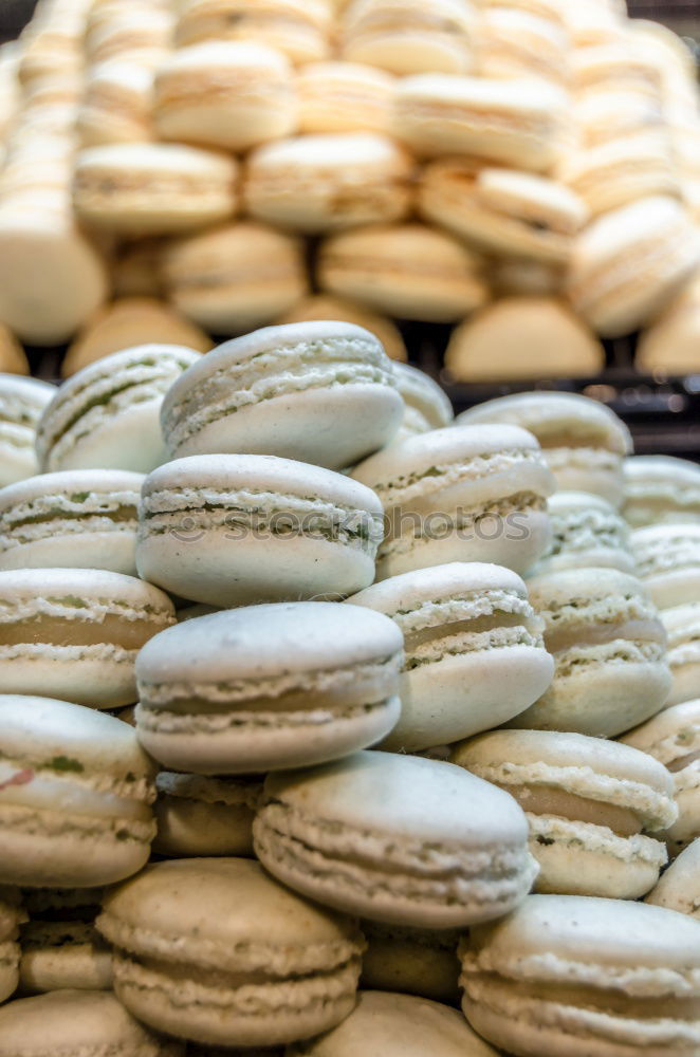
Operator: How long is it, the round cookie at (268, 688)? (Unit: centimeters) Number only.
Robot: 4.4
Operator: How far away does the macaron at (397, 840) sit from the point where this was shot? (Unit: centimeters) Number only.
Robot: 19.1
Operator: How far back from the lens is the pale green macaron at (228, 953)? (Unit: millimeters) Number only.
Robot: 194
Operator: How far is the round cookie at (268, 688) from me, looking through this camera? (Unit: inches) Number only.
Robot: 7.6
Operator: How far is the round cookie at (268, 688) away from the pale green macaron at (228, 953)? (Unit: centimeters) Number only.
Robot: 4.4
